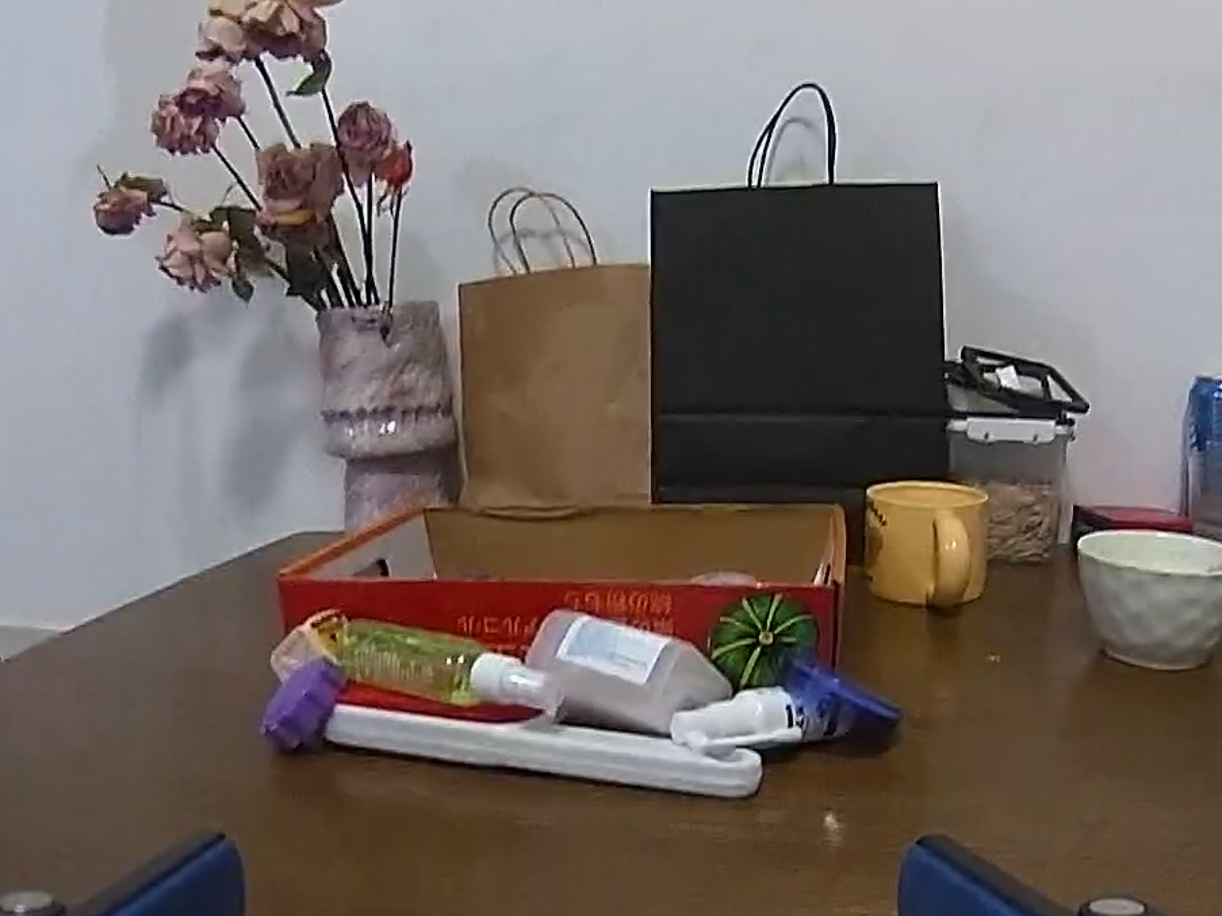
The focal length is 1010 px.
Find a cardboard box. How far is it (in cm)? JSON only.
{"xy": [501, 590], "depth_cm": 55.5}
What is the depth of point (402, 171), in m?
0.763
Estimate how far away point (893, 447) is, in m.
0.805
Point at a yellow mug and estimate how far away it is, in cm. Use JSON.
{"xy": [922, 529], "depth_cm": 69.1}
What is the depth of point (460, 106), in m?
0.947
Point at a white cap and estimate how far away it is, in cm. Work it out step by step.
Location: (501, 682)
Endpoints: (469, 672), (561, 691)
Span in the image = √((561 − 469)² + (691 − 672)²) = 94 px
True span ≈ 4.3 cm
Depth = focal length × true span ÷ span in the image = 1010 × 4.3 ÷ 94 = 46.2 cm
